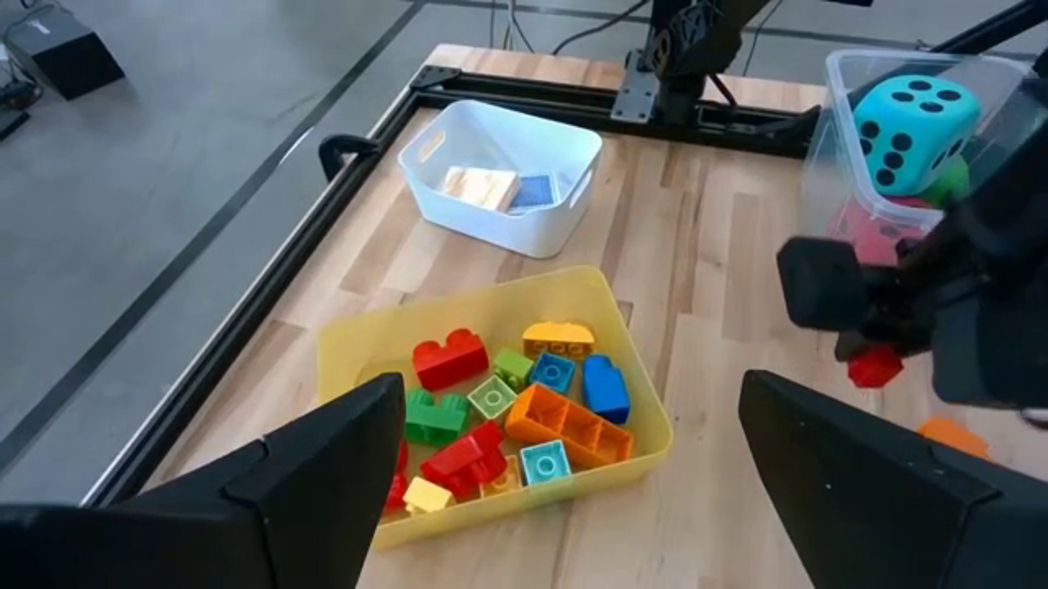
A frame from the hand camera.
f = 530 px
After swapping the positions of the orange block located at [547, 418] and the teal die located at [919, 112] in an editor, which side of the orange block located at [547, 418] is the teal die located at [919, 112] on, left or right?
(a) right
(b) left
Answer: (b)
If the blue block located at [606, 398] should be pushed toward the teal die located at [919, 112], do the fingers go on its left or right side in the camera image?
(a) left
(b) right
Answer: (a)
